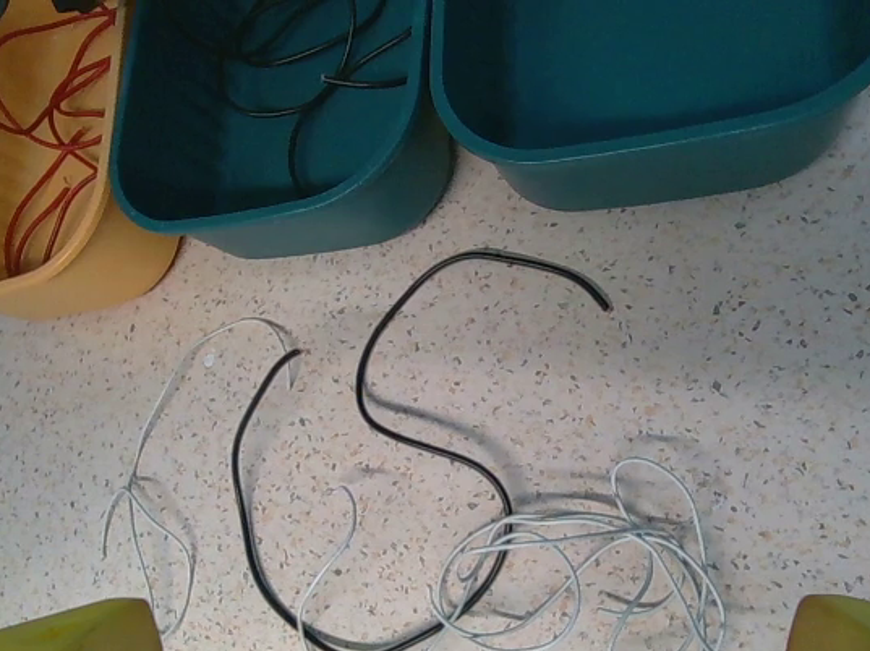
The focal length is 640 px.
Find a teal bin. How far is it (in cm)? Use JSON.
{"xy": [601, 104], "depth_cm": 28.5}
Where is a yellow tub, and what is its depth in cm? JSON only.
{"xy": [106, 263], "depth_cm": 32.1}
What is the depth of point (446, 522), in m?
0.274
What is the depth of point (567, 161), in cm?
21.7
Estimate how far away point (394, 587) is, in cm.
27.7
